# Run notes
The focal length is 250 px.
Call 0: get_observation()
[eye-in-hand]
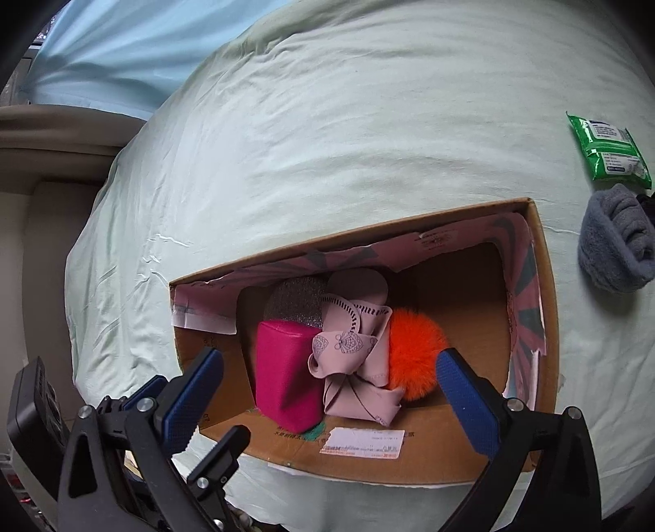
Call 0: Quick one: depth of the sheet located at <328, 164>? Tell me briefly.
Approximately 247 millimetres.
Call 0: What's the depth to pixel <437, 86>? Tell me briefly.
Approximately 185 millimetres.
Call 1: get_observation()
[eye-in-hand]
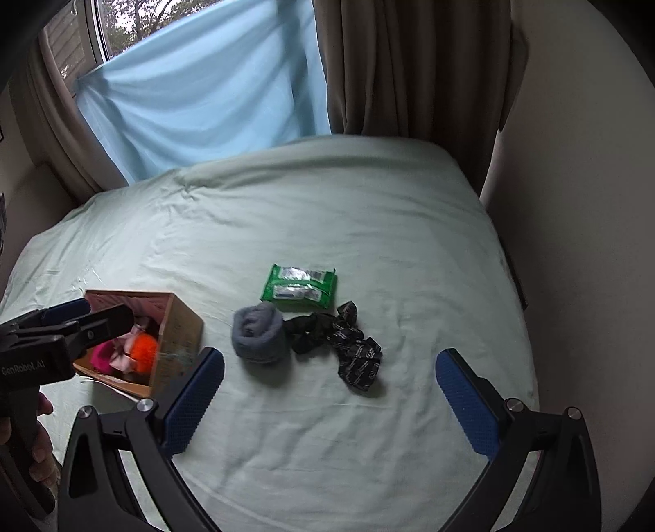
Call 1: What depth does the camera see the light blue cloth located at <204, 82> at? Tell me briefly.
Maybe 623 millimetres.
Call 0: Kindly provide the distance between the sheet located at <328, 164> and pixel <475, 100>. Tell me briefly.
Around 172 millimetres, point to point.
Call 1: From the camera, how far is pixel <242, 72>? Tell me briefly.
618 millimetres or so.
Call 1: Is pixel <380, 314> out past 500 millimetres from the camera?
no
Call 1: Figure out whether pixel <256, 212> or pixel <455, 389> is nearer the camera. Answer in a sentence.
I'd say pixel <455, 389>.
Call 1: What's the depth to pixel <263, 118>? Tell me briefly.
Estimated at 779 millimetres.
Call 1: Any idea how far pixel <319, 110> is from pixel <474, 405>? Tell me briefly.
Just about 944 millimetres.
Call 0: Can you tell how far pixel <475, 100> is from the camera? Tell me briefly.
Depth: 169 millimetres.
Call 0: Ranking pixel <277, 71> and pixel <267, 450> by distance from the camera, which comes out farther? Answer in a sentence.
Pixel <277, 71> is the more distant one.
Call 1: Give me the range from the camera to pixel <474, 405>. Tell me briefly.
74 millimetres, roughly.
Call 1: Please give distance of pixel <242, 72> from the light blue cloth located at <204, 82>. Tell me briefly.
~154 millimetres
